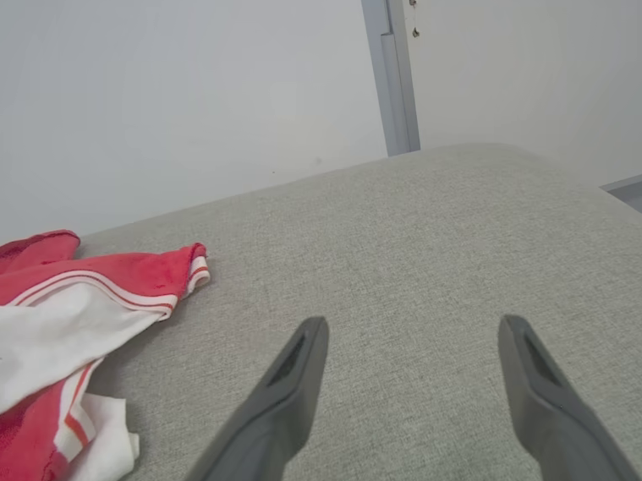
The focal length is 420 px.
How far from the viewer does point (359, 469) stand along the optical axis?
167mm

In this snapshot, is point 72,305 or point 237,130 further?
point 237,130

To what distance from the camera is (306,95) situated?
538mm

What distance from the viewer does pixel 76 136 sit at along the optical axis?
0.516 metres

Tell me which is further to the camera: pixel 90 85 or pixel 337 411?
pixel 90 85

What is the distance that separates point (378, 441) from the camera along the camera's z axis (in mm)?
173

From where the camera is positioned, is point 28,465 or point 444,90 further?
point 444,90

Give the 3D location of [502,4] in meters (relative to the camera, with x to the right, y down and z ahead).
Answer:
(0.264, -0.349, 0.578)

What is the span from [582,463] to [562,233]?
0.787 feet

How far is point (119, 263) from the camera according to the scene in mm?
267

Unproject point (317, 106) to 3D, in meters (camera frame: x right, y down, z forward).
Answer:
(-0.003, -0.170, 0.547)

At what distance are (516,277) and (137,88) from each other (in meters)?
0.456

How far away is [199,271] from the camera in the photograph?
27.7 cm

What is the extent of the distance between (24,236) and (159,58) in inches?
10.75

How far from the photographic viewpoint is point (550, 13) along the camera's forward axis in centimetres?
59.6

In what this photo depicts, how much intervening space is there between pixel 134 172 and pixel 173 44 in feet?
0.516

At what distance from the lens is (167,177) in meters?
0.555

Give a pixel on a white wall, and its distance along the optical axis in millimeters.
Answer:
[116,79], 495 millimeters
